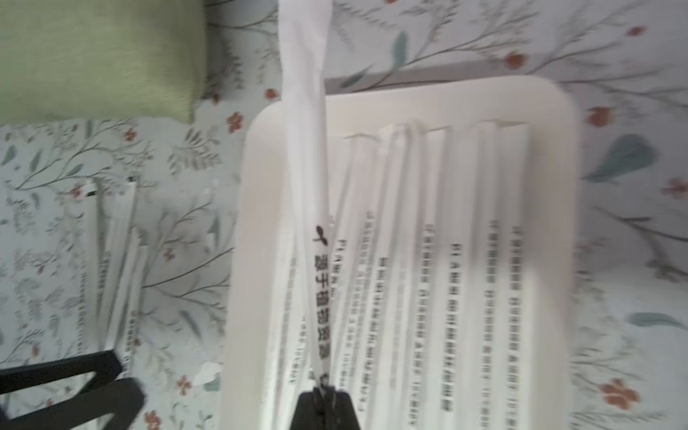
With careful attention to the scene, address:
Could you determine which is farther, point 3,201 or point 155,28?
point 3,201

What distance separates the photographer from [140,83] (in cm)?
21.7

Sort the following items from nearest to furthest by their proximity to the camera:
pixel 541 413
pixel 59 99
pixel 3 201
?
pixel 541 413
pixel 59 99
pixel 3 201

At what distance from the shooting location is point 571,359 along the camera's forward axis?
7.30 inches

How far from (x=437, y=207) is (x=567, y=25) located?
12.4 centimetres

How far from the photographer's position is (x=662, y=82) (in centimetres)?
19.1

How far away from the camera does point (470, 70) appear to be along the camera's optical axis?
0.225 metres

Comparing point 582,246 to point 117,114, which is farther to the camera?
point 117,114

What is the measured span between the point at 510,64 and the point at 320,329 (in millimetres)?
200

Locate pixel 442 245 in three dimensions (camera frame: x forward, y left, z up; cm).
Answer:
(21.5, -6.1, -1.9)

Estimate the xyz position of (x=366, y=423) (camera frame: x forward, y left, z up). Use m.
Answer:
(0.211, -0.014, -0.126)

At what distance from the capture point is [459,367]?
201 millimetres

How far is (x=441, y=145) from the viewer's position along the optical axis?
0.734ft

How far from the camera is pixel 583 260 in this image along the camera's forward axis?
190 mm

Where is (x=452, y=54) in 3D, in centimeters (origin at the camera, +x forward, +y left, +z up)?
(23.0, -7.2, 9.9)

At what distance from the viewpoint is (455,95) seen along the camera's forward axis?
0.734ft

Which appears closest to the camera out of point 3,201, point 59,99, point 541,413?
point 541,413

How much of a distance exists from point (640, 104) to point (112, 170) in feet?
1.390

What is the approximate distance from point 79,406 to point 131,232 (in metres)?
0.205

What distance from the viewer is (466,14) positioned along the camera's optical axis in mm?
230

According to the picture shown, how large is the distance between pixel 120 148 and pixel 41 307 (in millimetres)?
189

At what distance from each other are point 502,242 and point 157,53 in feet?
0.827

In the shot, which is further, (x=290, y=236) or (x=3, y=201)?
(x=3, y=201)
